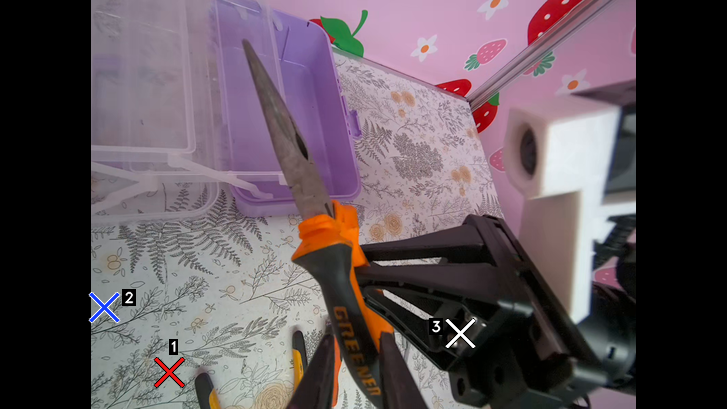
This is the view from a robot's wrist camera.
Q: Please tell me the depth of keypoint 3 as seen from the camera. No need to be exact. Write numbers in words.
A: Twelve centimetres.
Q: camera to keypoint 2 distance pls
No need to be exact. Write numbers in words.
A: Twenty-one centimetres.
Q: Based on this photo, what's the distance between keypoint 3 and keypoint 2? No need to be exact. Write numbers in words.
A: Thirty-one centimetres.
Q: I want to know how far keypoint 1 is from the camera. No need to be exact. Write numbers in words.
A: Twenty-one centimetres.
